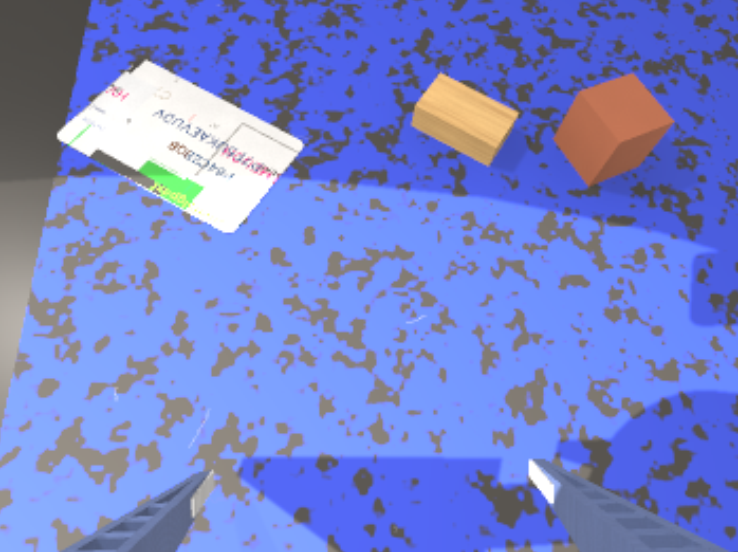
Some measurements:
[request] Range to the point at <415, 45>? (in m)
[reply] About 0.274m.
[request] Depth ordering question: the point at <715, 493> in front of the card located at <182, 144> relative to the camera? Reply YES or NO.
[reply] YES
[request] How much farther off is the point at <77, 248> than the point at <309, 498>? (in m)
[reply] About 0.035m.
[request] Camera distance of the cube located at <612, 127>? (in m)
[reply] Maybe 0.221m.
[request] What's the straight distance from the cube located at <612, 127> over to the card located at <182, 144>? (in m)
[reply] Roughly 0.174m in a straight line.
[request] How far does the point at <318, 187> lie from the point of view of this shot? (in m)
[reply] The depth is 0.232m.
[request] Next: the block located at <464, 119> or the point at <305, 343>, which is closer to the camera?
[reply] The point at <305, 343> sits closer.
